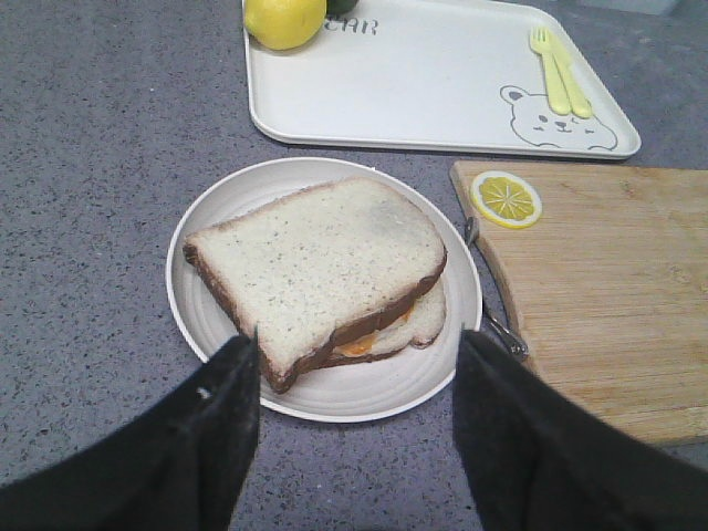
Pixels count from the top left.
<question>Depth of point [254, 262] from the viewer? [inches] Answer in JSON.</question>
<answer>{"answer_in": 12.1}</answer>
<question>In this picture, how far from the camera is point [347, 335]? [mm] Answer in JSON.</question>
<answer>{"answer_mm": 294}</answer>
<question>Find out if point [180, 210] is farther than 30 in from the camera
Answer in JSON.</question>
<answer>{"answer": false}</answer>
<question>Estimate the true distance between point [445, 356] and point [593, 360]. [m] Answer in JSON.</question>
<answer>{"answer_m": 0.100}</answer>
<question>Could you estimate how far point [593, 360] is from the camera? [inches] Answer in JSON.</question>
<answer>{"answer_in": 14.0}</answer>
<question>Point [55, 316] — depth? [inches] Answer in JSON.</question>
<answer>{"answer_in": 12.2}</answer>
